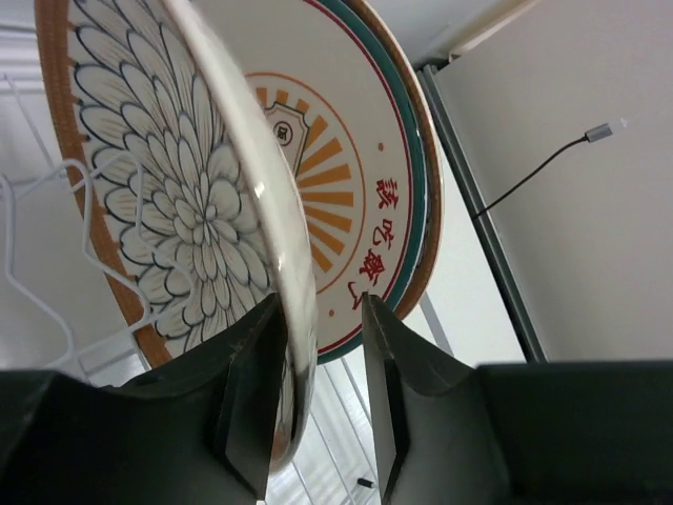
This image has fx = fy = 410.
depth at pixel <256, 403> (meters) ... 0.10
range pixel <256, 403> to the petal plate seen at <189, 211> (meters) ... 0.11
pixel <559, 32> vs the petal plate seen at <189, 211> nearer camera ... petal plate seen at <189, 211>
range offset pixel <219, 225> behind pixel <150, 63> (meters) ... 0.02
range pixel <219, 225> to pixel <559, 32> (meters) ... 0.74
depth of pixel <144, 258> (meters) ... 0.20
